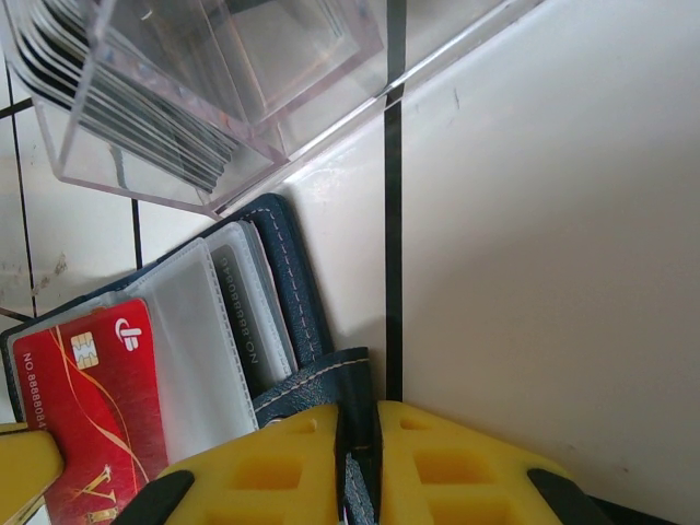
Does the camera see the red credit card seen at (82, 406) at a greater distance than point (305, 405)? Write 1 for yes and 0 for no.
1
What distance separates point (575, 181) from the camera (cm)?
6.9 cm
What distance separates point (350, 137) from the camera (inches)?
3.6 in
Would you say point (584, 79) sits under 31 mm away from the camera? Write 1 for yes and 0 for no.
0
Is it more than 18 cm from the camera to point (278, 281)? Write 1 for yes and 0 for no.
0
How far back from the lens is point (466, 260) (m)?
0.081 m
